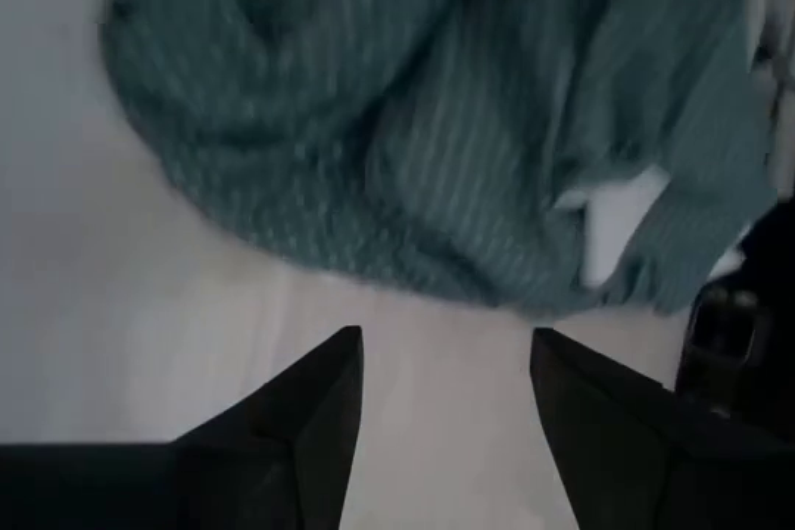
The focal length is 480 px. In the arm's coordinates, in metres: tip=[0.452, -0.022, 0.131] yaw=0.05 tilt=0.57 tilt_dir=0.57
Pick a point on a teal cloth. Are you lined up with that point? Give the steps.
Teal cloth: pixel (374, 130)
Going straight down, the gripper lands at: (309, 294)
Offset right in the picture: about 0.020 m
Offset up in the picture: about 0.069 m
Picture right, in the arm's axes = (cos(yaw), sin(yaw)) = (cos(0.05), sin(0.05)) = (0.999, 0.050)
Picture up, in the arm's axes = (-sin(yaw), cos(yaw)) = (-0.050, 0.999)
Move = offset right * picture right + offset up * picture up = 0.020 * (0.999, 0.050) + 0.069 * (-0.050, 0.999) = (0.017, 0.070) m
Goal = tip + move = (0.452, -0.022) + (0.017, 0.070) = (0.469, 0.048) m
Length of the move = sqrt(0.017^2 + 0.070^2) = 0.072 m
Lined up (within 0.02 m)? 0.072 >= 0.02, so no
